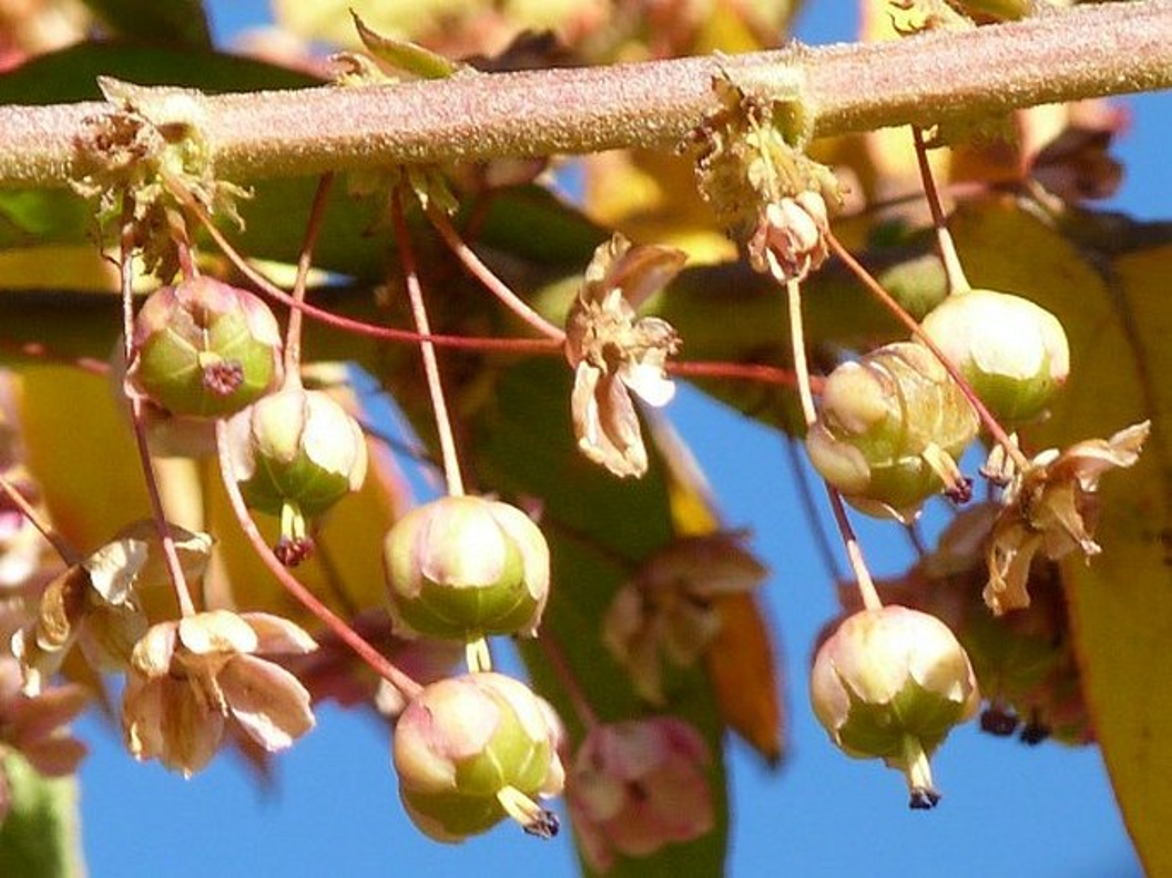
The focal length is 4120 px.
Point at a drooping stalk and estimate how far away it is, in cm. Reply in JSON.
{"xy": [139, 415], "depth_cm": 15.9}
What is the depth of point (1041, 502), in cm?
16.0
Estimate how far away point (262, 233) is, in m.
0.19
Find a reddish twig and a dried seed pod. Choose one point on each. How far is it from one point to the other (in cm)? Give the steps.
Reddish twig: at (298, 586), depth ≈ 15.9 cm
Dried seed pod: at (893, 690), depth ≈ 16.0 cm
Offset across the image ≈ 2.3 cm
Depth offset = 16.0 - 15.9 = 0.1 cm
Straight-line distance = √(offset across the image² + depth offset²) = √(2.3² + 0.1²) = 2.3 cm
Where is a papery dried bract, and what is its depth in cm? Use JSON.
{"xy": [620, 351], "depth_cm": 15.8}
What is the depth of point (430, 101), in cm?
15.6
